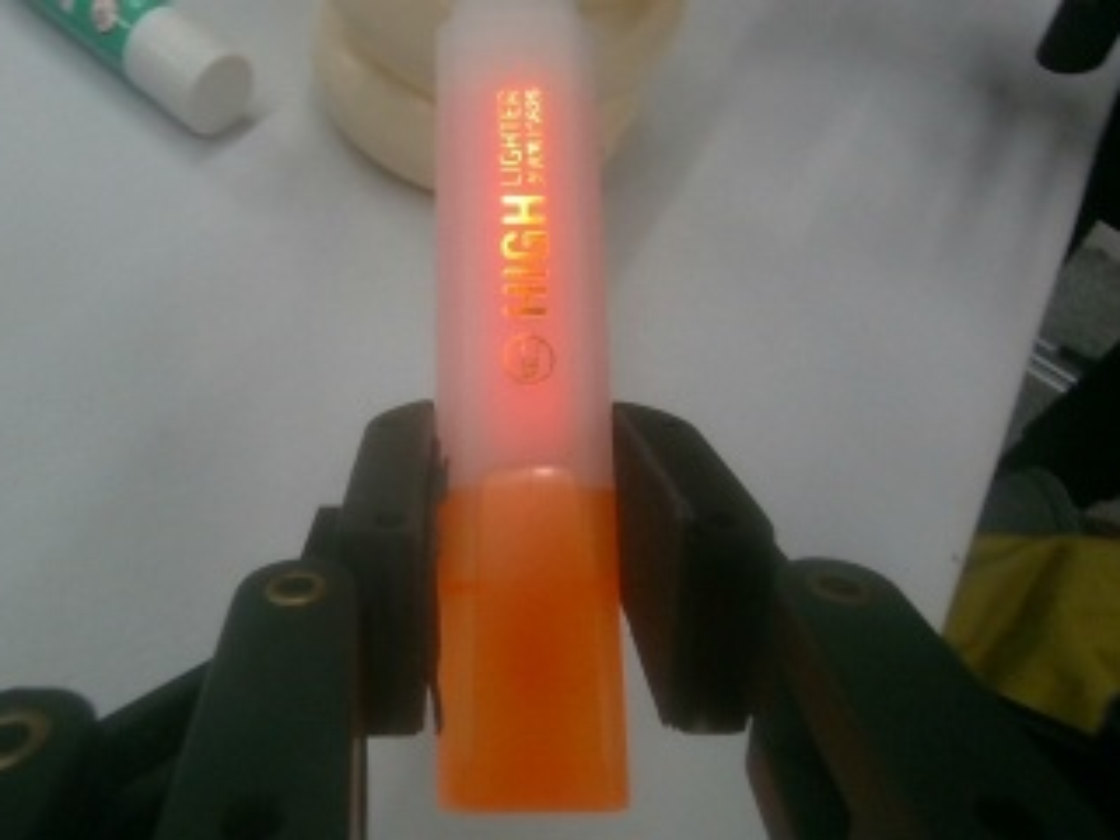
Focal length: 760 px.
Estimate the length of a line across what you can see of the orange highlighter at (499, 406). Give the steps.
Real size ≈ 2.0 cm
Endpoints: (439, 406), (610, 406)
Size in the image = 610 − 439 = 171 px
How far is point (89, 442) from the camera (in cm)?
17.5
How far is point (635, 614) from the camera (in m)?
0.09
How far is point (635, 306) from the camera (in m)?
0.23
